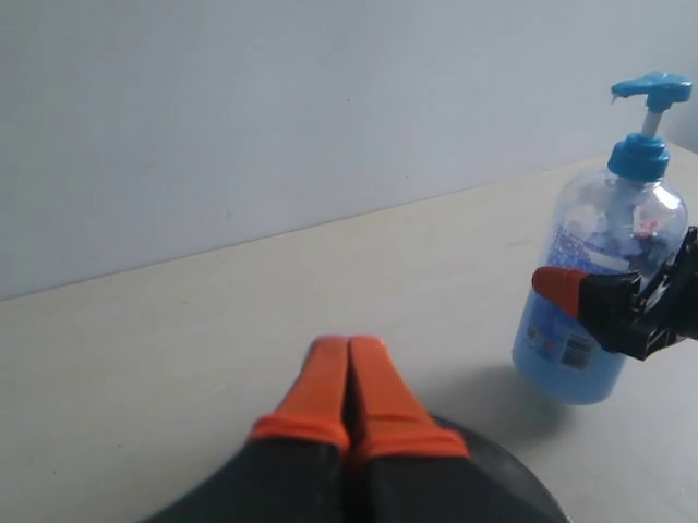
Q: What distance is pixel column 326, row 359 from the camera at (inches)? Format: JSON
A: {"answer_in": 4.1}
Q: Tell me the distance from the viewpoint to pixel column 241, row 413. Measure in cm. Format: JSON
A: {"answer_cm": 45.8}
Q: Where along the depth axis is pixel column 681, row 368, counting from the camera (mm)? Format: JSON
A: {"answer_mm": 510}
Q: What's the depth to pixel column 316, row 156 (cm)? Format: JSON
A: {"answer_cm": 64.5}
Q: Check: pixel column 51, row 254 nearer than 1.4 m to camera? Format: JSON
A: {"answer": true}
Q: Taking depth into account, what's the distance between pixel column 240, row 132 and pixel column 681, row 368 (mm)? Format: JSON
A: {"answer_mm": 497}
